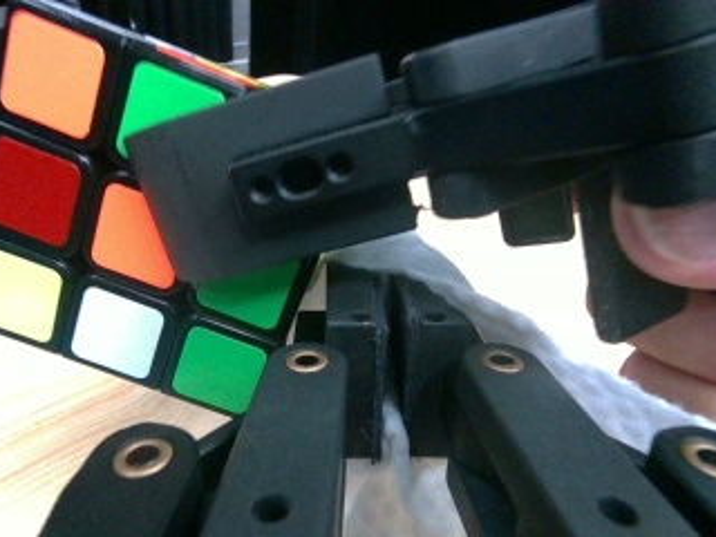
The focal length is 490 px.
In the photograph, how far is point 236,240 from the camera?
0.188 feet

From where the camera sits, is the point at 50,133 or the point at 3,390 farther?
the point at 3,390

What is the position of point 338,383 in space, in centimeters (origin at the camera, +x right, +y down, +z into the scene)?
(-0.3, 1.9, 7.9)

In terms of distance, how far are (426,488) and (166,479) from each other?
0.053m

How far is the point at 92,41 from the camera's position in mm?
58

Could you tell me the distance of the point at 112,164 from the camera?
6.3 cm

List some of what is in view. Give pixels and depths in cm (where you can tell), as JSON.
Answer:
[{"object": "cube", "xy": [68, 211], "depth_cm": 6.4}, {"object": "white wipe", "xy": [529, 325]}]

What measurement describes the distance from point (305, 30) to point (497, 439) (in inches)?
55.05

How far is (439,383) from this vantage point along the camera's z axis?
94mm

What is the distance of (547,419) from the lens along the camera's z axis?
0.072 meters

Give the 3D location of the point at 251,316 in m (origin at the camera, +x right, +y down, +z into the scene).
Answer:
(-0.015, 0.007, 0.069)

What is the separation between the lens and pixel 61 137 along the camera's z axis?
6.1 centimetres

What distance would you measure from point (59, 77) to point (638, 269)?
7.8 centimetres

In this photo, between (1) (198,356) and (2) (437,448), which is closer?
(1) (198,356)

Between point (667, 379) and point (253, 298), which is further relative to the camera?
point (667, 379)

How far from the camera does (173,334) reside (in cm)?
7.0

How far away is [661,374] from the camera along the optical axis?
0.099m
